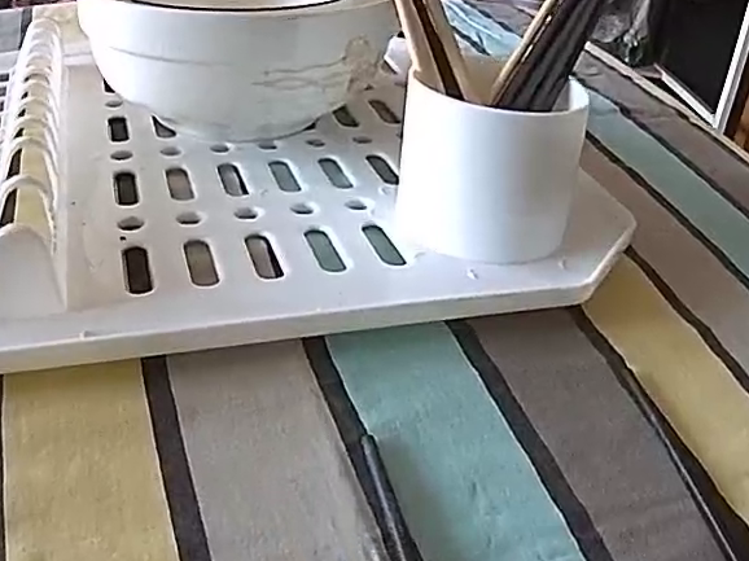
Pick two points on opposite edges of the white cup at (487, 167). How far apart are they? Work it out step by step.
Physical size: about 6.4 cm
Opposite edges: (400, 159), (575, 175)
Size in the image = sqrt((575 - 400)^2 + (175 - 159)^2) = 176 px
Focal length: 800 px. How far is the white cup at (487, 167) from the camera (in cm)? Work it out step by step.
Distance from the camera = focal length * physical size / size in the image = 800 * 6.4 / 176 = 29.1 cm
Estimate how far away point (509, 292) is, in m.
0.261
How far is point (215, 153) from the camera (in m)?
0.348
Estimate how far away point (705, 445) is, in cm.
24.4
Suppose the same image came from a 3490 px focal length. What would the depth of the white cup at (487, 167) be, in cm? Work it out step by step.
Distance from the camera = focal length * physical size / size in the image = 3490 * 6.4 / 176 = 126.9 cm
